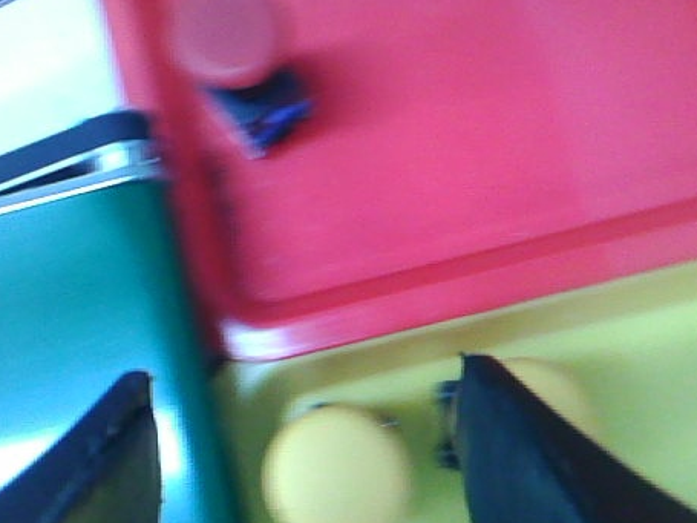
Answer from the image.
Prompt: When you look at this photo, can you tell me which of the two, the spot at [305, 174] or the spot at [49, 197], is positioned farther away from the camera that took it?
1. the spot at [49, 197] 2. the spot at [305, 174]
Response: 2

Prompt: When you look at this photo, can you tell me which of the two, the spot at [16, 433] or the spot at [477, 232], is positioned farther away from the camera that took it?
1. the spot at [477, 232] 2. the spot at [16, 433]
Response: 1

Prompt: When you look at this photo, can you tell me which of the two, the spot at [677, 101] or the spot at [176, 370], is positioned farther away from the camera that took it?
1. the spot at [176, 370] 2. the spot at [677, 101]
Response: 2

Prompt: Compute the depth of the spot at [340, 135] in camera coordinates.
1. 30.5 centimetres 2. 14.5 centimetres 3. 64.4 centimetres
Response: 1

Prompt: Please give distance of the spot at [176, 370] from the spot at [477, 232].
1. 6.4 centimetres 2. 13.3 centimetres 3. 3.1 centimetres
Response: 2

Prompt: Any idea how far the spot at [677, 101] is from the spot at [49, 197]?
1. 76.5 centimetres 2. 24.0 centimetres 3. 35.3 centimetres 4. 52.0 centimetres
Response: 2

